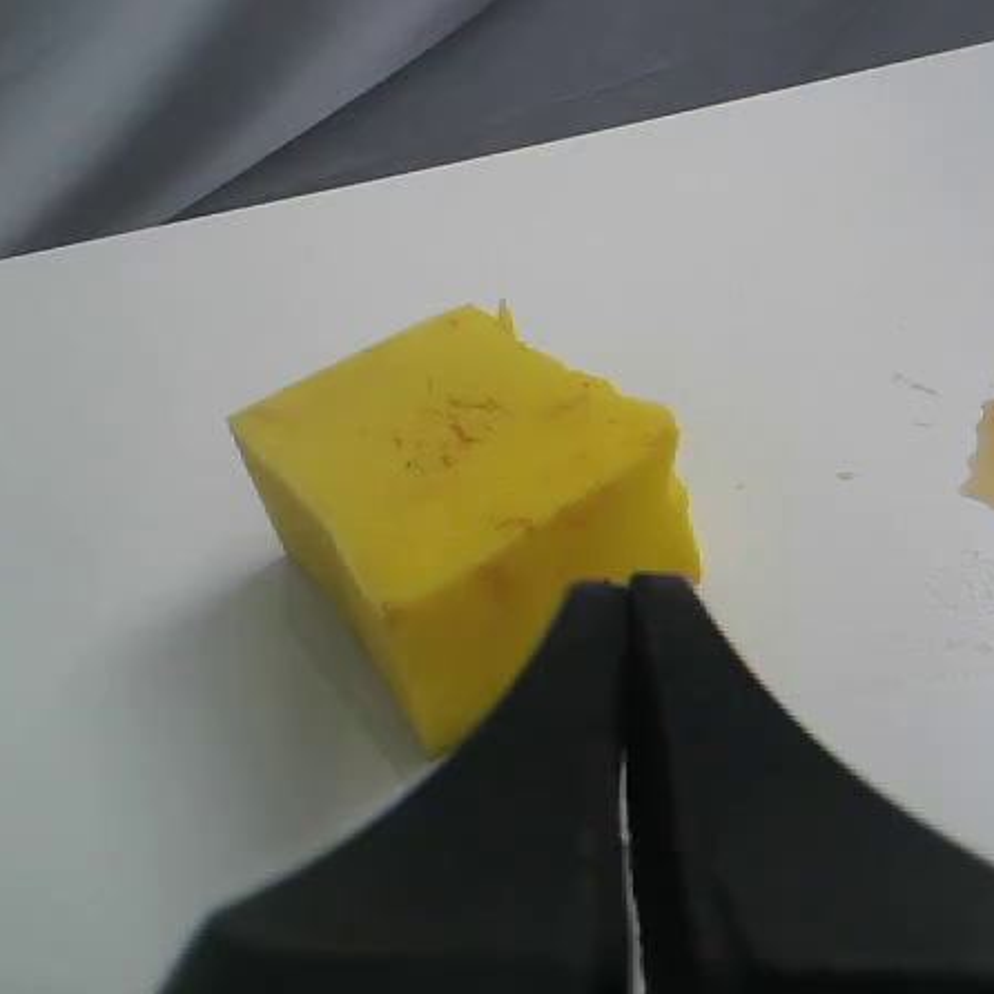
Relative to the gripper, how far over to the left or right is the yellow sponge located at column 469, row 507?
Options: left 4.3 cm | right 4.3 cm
left 4.3 cm
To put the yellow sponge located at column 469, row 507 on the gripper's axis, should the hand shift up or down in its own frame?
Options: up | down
down
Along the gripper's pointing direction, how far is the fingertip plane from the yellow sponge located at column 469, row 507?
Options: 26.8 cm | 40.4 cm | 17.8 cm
17.8 cm
